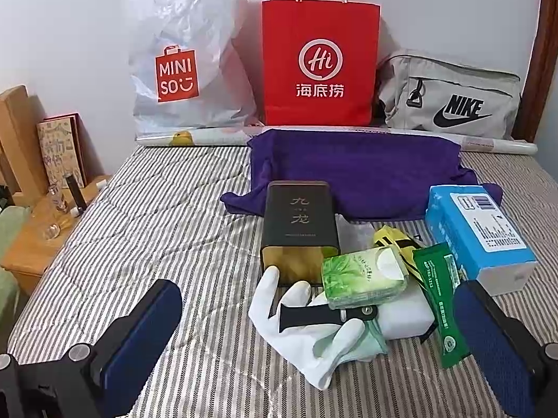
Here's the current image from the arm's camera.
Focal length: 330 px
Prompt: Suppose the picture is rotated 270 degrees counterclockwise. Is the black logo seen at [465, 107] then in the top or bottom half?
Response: Bottom

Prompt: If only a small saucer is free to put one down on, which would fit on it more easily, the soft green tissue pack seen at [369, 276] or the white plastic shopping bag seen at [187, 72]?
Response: The soft green tissue pack

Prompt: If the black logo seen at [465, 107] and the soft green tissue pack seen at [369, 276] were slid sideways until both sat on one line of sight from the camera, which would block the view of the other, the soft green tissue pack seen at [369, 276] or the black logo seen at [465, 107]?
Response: The soft green tissue pack

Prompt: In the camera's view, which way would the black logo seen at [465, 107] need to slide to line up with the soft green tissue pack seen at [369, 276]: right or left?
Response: Left

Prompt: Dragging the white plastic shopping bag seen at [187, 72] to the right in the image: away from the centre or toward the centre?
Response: Toward the centre

